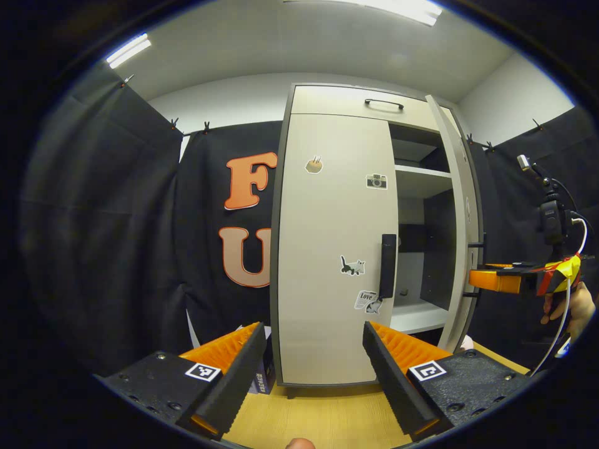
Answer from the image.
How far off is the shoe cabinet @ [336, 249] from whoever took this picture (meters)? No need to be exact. 0.39
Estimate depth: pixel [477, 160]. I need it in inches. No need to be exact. 28
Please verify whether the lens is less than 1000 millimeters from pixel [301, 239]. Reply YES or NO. YES
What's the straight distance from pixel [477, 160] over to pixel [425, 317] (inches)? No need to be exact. 38
